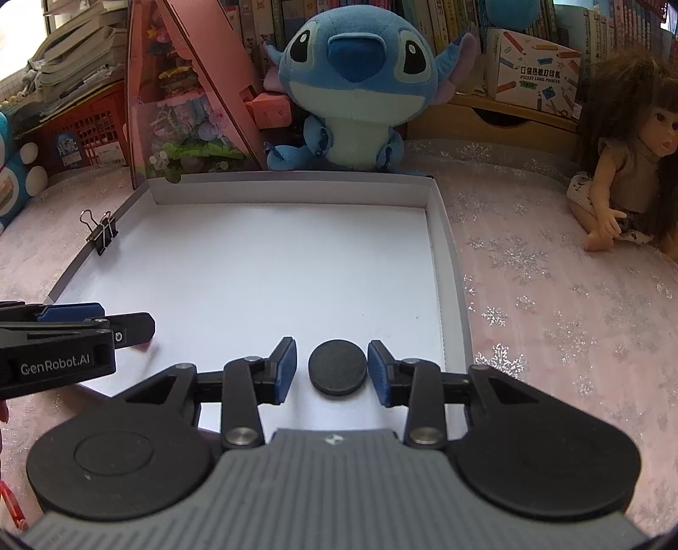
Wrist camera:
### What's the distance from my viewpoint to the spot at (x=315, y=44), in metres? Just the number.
0.217

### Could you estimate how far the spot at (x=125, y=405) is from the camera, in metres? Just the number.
0.057

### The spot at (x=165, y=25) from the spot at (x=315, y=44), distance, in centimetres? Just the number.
15.0

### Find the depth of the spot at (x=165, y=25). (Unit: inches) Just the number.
7.7

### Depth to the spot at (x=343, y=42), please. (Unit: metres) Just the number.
0.205

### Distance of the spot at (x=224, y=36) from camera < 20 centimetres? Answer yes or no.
no

